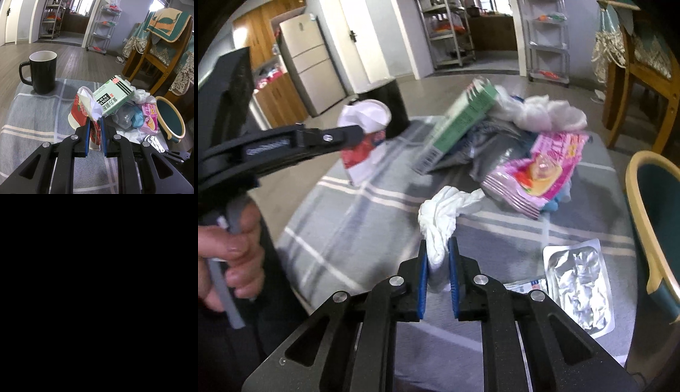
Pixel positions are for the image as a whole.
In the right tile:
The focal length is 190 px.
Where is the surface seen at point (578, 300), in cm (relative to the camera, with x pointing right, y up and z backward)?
(11.2, -8.2, -10.2)

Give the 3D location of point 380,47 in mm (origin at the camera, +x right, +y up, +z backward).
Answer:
(-709, 1790, -1557)

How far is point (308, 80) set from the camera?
1.669 m

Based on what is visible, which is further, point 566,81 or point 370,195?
point 566,81

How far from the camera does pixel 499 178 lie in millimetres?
125

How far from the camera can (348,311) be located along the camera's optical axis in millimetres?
60

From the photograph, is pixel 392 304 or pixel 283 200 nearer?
pixel 392 304

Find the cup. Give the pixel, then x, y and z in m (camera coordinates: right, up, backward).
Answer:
[367, 136], at (-0.069, 0.060, -0.160)

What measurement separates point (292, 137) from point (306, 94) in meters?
2.820

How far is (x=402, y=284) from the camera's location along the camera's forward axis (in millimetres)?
76

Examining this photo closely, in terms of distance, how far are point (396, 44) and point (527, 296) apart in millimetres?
2315

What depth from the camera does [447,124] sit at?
0.182 meters

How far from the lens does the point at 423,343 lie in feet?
0.389

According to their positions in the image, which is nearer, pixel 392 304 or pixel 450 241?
pixel 392 304

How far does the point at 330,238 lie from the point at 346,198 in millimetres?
71

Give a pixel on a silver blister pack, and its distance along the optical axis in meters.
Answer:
[578,281], 0.113 meters

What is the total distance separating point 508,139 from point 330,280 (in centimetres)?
25.4

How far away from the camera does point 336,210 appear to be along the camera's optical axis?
0.247m

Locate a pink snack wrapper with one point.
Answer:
(535, 172)

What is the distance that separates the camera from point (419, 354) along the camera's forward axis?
112 millimetres

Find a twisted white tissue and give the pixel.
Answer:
[445, 208]
